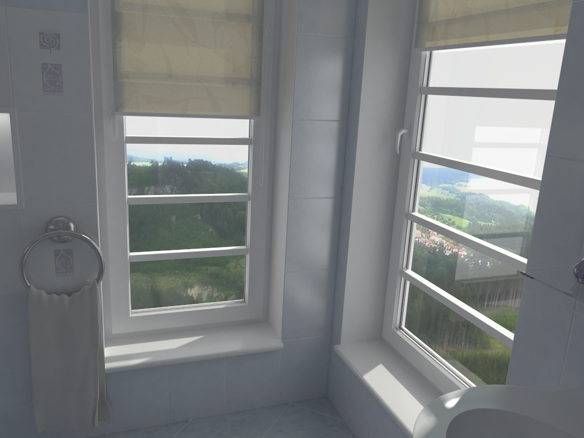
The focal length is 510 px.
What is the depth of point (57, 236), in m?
1.851
